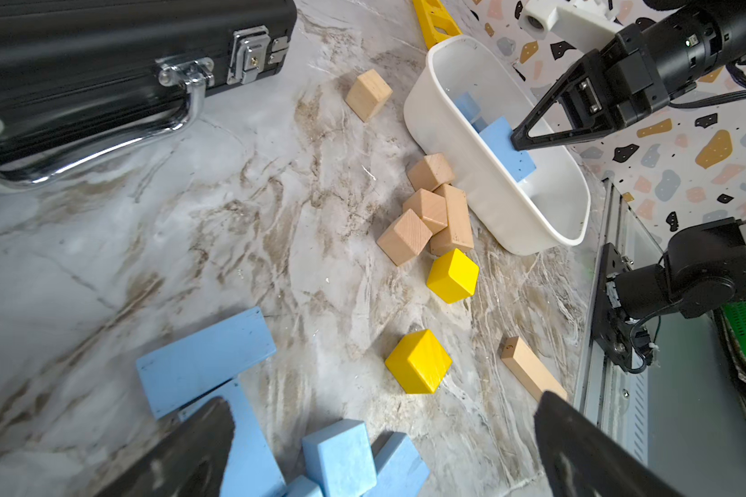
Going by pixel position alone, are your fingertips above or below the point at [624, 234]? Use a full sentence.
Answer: In the image, the fingertips are below the point at [624, 234].
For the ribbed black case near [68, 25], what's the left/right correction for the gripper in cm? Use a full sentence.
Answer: Relative to the jaws, the side-to-side position of the ribbed black case is 14.1cm to the left.
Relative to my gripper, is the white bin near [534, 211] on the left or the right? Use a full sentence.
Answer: The side of the gripper that the white bin is on is the right.
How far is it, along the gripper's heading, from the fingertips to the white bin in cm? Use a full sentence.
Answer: The gripper's remaining advance to be level with the white bin is 21.1cm.
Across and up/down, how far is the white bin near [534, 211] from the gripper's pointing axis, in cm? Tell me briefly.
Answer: The gripper should go 14.6cm to the right and 2.5cm down.
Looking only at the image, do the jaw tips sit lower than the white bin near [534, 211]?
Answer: Yes.
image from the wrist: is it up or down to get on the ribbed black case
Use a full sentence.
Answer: Pointing the TCP at the ribbed black case means moving it in the image up.
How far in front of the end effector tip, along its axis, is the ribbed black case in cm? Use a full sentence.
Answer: For the fingertips to be even with the ribbed black case, the arm must advance 10.0cm.
